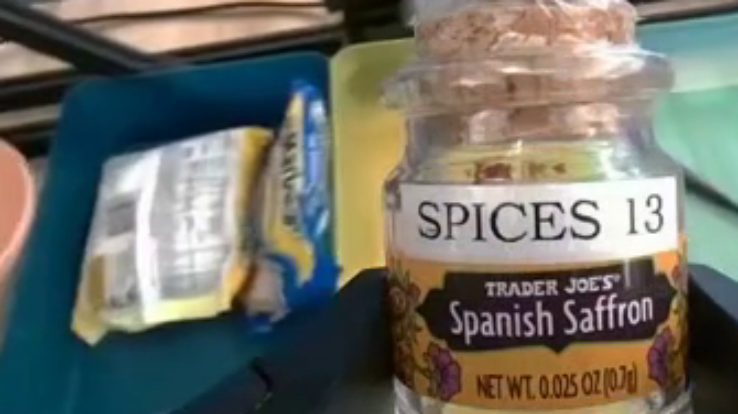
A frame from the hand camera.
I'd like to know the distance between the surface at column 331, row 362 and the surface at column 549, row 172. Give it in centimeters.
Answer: Somewhere around 3.2 cm.
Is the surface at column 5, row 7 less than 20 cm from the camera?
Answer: No
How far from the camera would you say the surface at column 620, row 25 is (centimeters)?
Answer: Approximately 8.9 cm.
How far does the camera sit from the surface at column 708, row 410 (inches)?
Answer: Depth: 3.7 in.
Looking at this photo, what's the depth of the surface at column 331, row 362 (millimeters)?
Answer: About 77 mm from the camera.
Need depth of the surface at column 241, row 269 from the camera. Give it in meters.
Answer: Roughly 0.457 m from the viewpoint.
